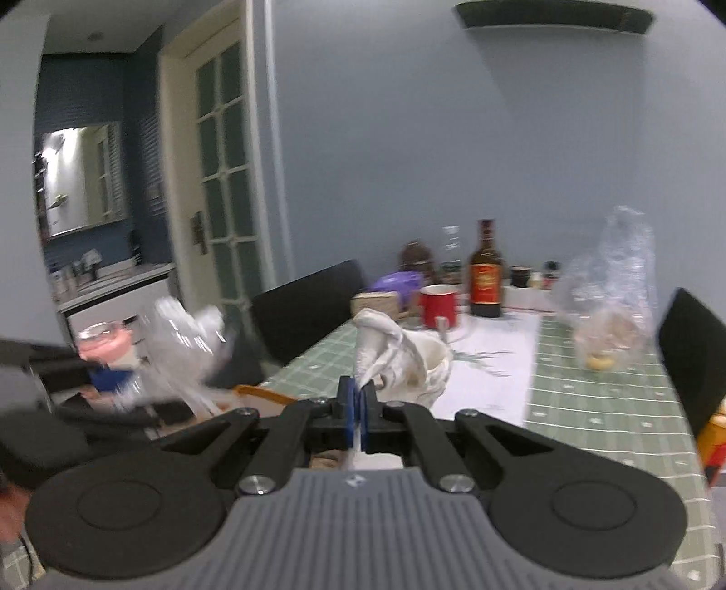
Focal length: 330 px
Operator: Please report the distance between the lens and the brown bottle located at (487, 272).
Robot: Roughly 80.0cm.
Operator: Relative to the camera, is the green checked tablecloth located at (604, 409) farther off than the surface at (578, 189)?
Robot: No.
Operator: Going by depth from the camera, is the white runner located at (495, 363) the nearer one relative to the surface at (286, 231)?
Robot: Yes.
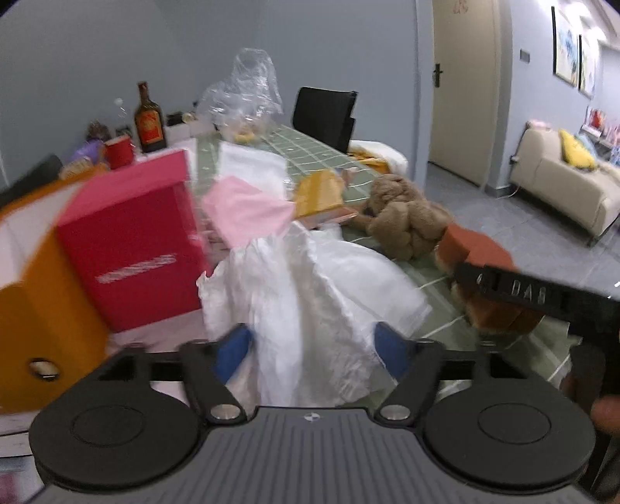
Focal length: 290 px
Operator: Please report the distance between the lens and the surface at (462, 111).
Robot: Roughly 219.5cm.
Operator: Relative to the camera, is the surface at (211, 103) farther off than the red carton located at (131, 255)?
Robot: Yes.
Operator: Going by depth from the camera, is the surface at (518, 175) the nearer one relative to the surface at (169, 40)?
Robot: No.
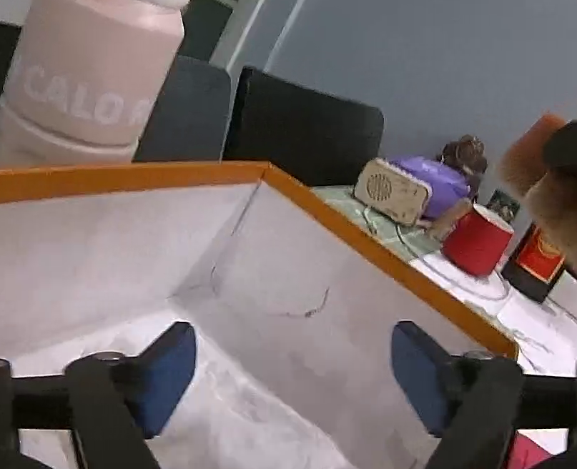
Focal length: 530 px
Operator: Please report the distance between the lens and the surface at (232, 333).
Robot: Roughly 40.1cm.
Operator: Relative to the camera, is the surface at (457, 28) farther off than the orange box located at (41, 187)?
Robot: Yes.
Operator: Going by depth from the camera, is the tall pink bottle located at (99, 37) the nearer one relative to the surface at (129, 260)?
Robot: Yes.
